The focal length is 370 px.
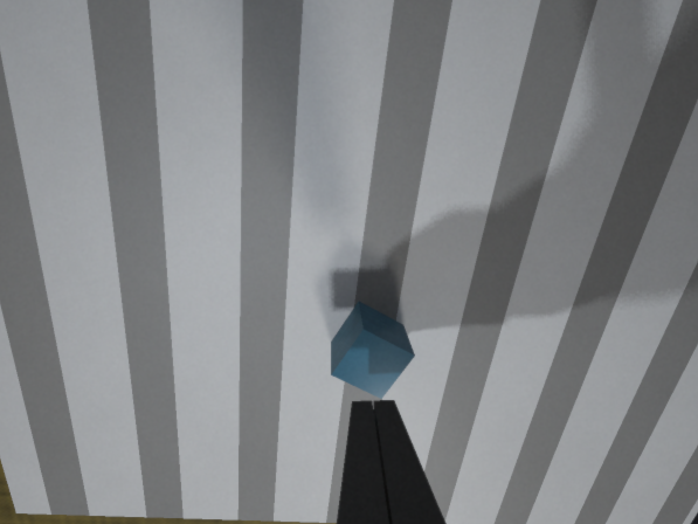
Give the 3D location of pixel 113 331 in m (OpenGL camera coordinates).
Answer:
(-0.105, -0.031, -0.165)

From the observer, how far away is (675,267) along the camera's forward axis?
0.552ft

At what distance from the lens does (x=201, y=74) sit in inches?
5.21

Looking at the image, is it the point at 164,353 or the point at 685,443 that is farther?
the point at 685,443

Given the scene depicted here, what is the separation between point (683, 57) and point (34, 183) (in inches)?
9.69

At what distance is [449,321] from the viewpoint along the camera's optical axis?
0.564 ft

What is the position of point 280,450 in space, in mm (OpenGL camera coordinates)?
(-36, -99, -194)

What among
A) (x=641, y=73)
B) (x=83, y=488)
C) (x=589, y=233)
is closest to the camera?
(x=641, y=73)

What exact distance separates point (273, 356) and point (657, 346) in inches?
7.35

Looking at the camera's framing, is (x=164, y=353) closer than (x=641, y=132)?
No

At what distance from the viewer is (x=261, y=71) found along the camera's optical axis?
133 millimetres

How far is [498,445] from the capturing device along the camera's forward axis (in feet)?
0.657

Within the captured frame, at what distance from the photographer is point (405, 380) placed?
18.2cm

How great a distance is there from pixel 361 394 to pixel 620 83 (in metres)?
0.168

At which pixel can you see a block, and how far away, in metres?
[370,351], 0.147 metres

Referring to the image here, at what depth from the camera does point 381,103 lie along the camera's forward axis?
139mm

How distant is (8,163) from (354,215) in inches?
5.16

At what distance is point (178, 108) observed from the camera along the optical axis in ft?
0.445
